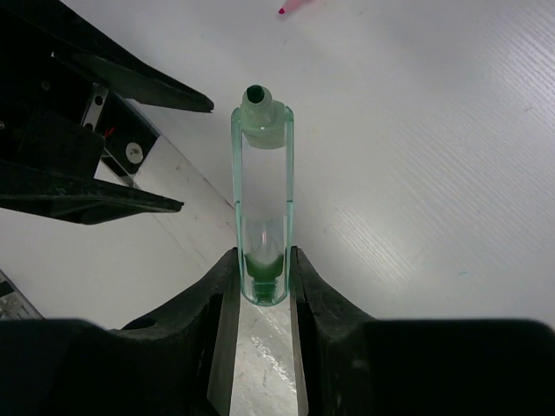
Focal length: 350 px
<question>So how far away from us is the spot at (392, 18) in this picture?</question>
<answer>0.323 meters</answer>
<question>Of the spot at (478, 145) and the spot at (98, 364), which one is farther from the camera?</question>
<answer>the spot at (478, 145)</answer>
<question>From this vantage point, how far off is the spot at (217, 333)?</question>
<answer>0.087 meters</answer>
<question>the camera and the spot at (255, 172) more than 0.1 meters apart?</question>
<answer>yep</answer>
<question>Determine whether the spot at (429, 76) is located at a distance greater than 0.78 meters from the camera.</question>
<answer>nope</answer>
